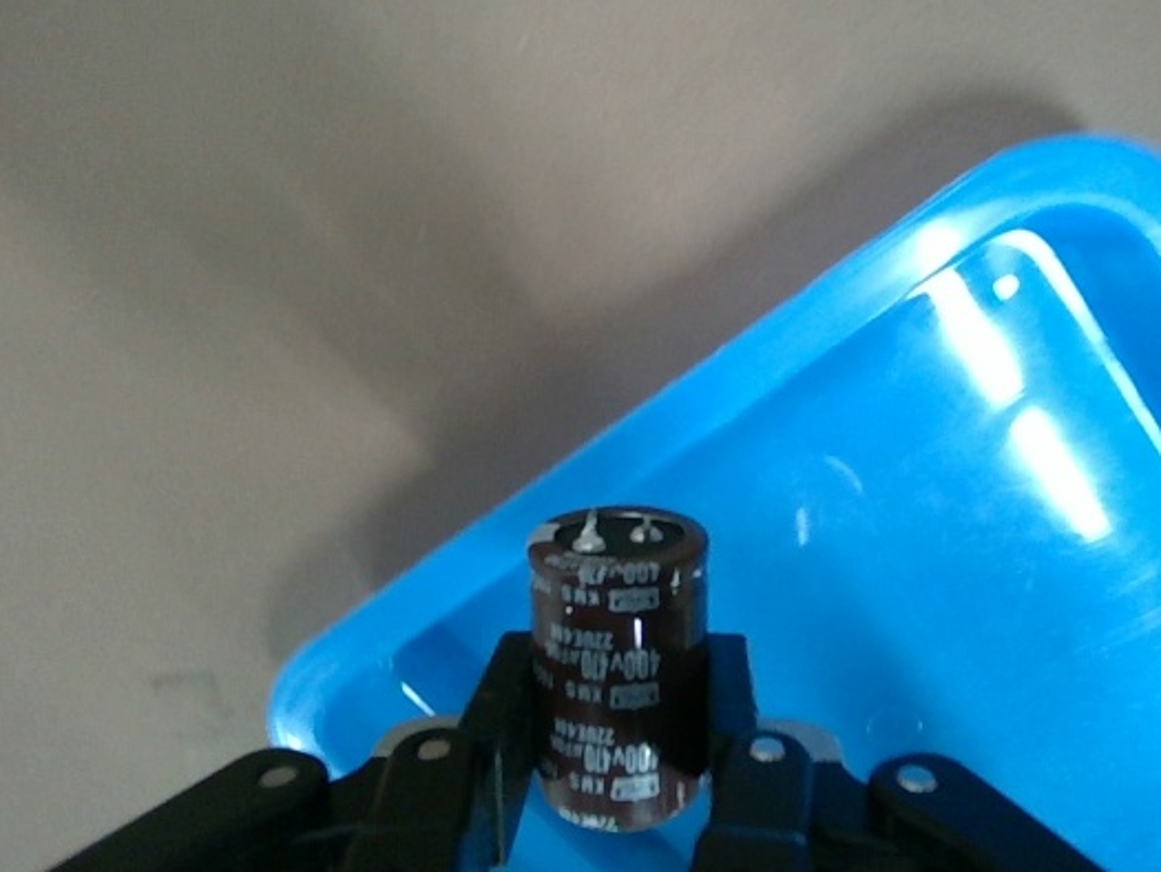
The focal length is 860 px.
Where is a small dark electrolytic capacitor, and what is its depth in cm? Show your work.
Pixel: (615, 569)
Edge pixels: (618, 507), (618, 831)
Size in pixels = 831 - 507 = 324 px
Real size ≈ 5.0 cm
Distance from the camera = focal length × real size / size in pixels = 860 × 5.0 / 324 = 13.3 cm
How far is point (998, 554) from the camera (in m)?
0.235
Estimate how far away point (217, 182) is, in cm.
20.2
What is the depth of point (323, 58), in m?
0.193
